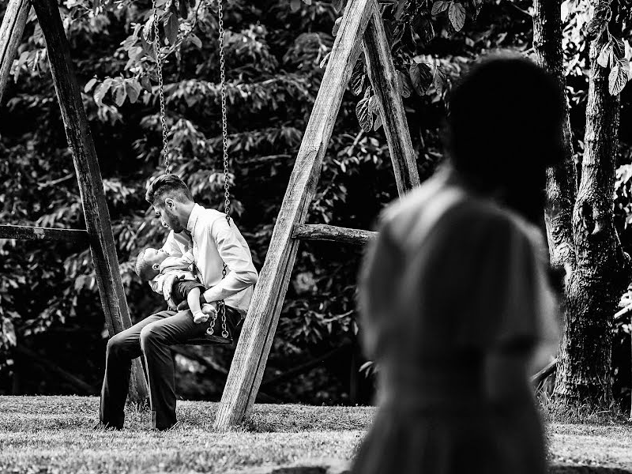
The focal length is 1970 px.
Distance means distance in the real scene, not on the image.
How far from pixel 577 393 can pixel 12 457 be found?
322 inches

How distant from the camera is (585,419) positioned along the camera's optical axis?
647 inches

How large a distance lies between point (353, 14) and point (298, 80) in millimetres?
12142

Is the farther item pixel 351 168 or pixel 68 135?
pixel 351 168

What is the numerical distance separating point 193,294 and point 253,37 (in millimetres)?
14216

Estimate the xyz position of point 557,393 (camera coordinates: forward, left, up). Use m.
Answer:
(17.27, -2.11, -1.37)

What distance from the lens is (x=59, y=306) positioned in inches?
1130

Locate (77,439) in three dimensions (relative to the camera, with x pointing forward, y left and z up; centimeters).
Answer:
(1176, 143, -121)

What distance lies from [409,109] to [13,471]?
1835 cm

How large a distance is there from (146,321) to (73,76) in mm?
3289

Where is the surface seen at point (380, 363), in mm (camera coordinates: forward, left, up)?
(4361, -143, -279)

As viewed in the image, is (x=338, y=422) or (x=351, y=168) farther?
(x=351, y=168)

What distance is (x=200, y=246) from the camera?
44.0ft

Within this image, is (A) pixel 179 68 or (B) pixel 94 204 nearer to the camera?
(B) pixel 94 204

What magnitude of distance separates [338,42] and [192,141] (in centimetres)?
1179

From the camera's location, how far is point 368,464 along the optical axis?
4267mm

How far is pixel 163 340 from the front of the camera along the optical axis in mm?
12977

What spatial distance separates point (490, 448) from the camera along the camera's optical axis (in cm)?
405

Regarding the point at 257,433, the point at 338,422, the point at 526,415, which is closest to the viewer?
the point at 526,415

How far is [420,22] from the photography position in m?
15.5

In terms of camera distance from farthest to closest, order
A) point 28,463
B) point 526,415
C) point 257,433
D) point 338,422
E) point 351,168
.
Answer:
point 351,168
point 338,422
point 257,433
point 28,463
point 526,415

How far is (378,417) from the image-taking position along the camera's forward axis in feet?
14.2

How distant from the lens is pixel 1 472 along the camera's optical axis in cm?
881
